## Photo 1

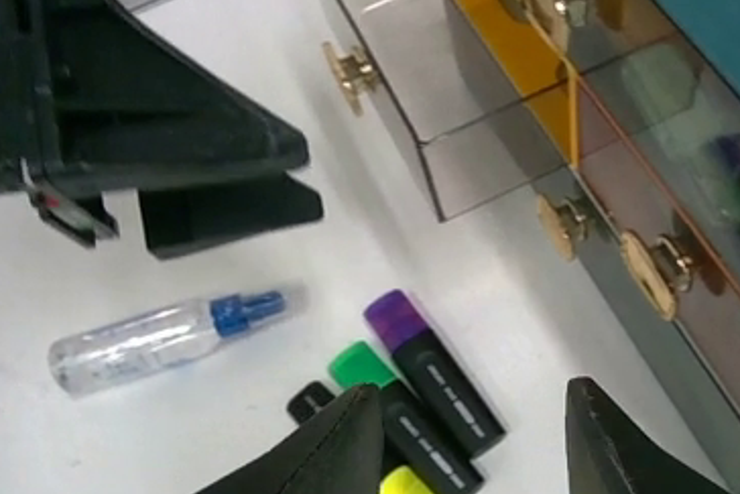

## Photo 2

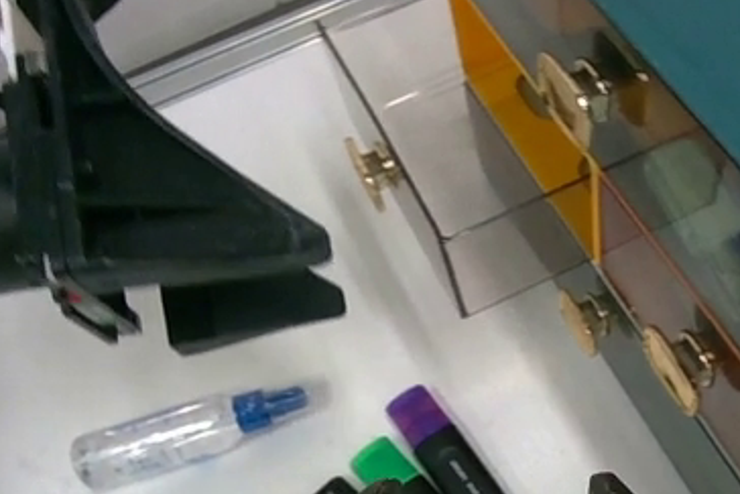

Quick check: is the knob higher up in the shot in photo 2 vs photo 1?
no
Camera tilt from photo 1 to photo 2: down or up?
up
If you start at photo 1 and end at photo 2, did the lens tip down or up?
up
